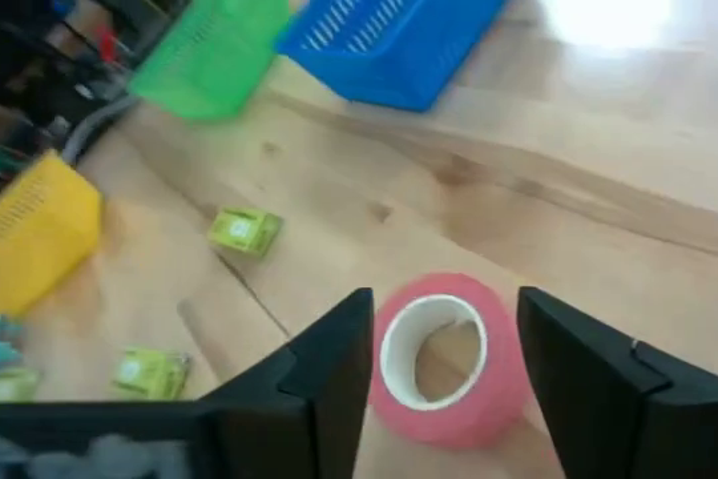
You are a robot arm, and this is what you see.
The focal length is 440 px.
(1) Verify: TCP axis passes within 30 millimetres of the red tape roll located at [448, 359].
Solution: No.
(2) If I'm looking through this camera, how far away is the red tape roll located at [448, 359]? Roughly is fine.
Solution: 179 millimetres.
